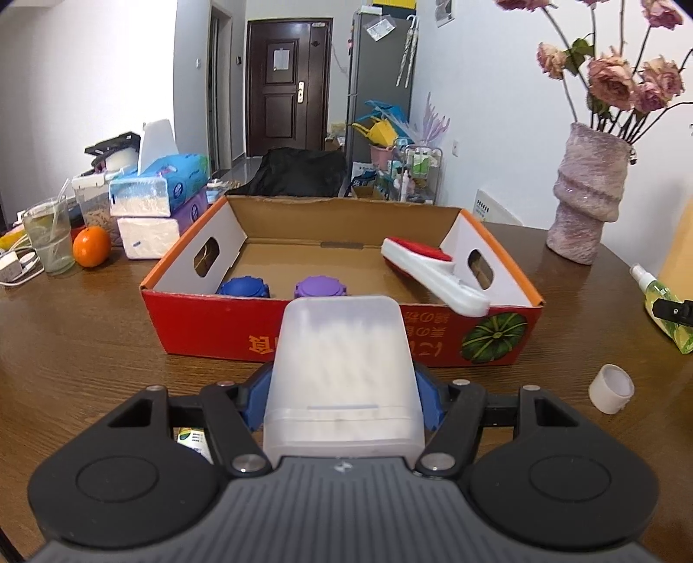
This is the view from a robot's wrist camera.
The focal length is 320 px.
Weighing the spot at [166, 55] against the spot at [274, 117] for camera distance, the nearer is the spot at [166, 55].
In this image, the depth of the spot at [493, 136] is roughly 1.24 meters.
Between the spot at [345, 168] and the spot at [411, 86], the one closer to the camera is the spot at [345, 168].
Looking through the camera, the spot at [491, 95] is about 1.19 meters away.
Measured from the camera, the spot at [565, 227] is 0.47 meters away.
